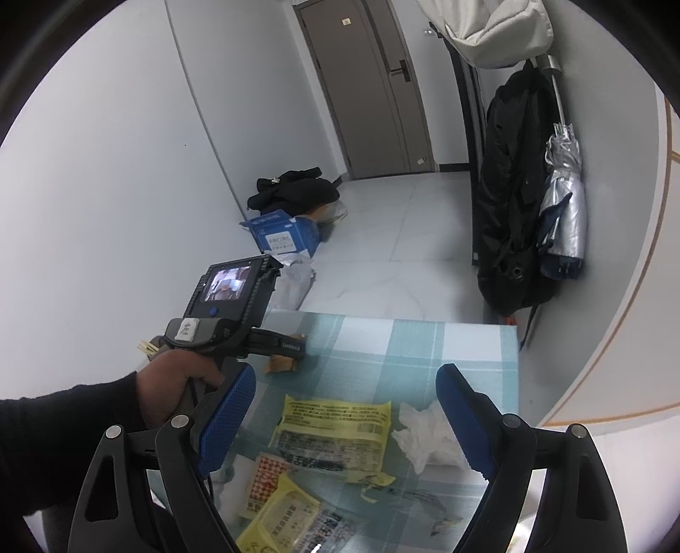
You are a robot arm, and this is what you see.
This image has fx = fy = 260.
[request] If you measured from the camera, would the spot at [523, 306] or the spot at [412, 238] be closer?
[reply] spot at [523, 306]
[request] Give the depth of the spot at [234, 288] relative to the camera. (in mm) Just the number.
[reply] 239
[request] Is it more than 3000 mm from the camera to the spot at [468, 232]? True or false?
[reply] False.
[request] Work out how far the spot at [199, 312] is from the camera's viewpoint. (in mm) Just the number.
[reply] 235
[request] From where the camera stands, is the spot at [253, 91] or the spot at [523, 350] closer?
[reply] spot at [523, 350]
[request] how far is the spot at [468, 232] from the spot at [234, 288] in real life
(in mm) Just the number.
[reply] 1294
